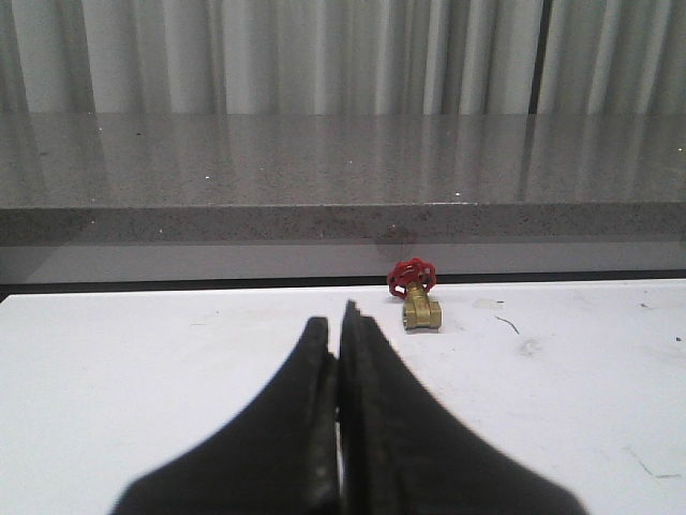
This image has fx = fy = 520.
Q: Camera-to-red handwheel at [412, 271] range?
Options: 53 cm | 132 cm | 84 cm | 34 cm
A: 53 cm
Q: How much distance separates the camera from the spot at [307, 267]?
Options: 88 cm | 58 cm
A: 58 cm
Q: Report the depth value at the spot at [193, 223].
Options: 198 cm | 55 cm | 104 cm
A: 55 cm
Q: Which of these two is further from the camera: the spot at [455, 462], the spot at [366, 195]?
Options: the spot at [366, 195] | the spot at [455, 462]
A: the spot at [366, 195]
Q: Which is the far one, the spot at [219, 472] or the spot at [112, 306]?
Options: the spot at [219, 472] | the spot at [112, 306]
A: the spot at [112, 306]
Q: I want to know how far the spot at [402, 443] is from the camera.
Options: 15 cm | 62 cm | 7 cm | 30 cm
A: 7 cm
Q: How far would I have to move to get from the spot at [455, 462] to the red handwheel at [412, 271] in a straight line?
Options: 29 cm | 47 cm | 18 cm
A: 47 cm
